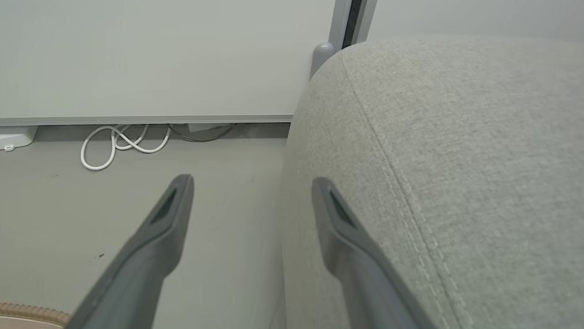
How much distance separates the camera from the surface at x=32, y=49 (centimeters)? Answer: 50.4 centimeters.
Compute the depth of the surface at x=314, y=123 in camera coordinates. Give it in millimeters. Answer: 284 millimeters.
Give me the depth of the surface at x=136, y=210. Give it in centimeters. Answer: 54.1 centimeters.
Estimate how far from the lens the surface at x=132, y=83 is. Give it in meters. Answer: 0.582 meters.
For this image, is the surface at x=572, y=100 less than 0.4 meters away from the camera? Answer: Yes.
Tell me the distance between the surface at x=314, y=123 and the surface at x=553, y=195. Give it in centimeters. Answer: 17.8 centimeters.
